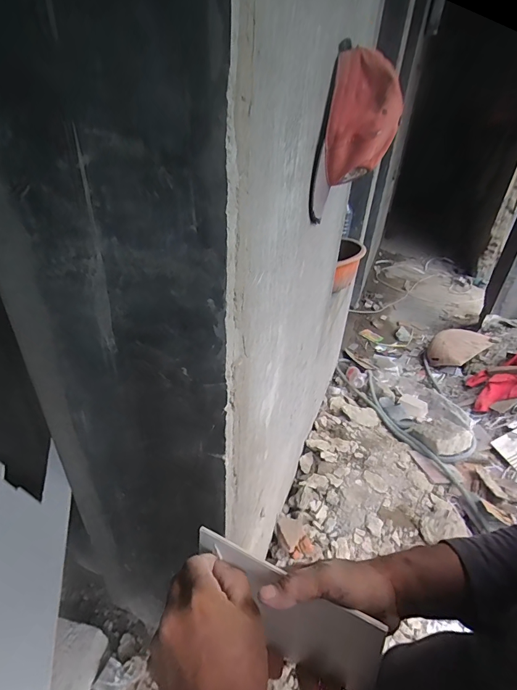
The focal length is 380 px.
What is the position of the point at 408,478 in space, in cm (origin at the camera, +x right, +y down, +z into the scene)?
(64.7, 57.3, 162.7)

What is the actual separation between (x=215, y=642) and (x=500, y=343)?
2.433 metres

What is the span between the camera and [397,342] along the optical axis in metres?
2.814

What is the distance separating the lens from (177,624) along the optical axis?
291 millimetres

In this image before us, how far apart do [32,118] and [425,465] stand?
1.819 meters

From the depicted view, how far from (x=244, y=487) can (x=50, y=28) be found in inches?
28.28

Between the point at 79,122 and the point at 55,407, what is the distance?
490mm

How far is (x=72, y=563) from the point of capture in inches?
53.03

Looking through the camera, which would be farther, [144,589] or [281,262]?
[144,589]

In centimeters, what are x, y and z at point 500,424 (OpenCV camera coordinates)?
(114.7, 37.9, 179.1)

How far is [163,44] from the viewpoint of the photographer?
32.0cm

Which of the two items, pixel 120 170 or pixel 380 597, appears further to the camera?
pixel 120 170

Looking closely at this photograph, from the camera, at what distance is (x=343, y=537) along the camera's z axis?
139.1 centimetres

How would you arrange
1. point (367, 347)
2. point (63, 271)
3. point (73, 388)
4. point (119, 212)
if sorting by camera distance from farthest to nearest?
point (367, 347), point (73, 388), point (63, 271), point (119, 212)

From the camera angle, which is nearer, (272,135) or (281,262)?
(272,135)

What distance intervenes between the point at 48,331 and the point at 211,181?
372 mm

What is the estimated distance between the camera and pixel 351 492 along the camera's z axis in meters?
1.510

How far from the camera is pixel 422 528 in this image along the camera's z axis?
1414 millimetres

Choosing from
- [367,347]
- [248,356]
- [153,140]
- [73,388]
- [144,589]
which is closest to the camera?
[153,140]

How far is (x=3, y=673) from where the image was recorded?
43.25 inches

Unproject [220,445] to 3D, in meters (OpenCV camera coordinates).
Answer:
(-0.058, 0.153, 0.573)

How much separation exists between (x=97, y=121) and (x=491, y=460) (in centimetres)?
192.1

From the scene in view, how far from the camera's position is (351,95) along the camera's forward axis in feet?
2.046
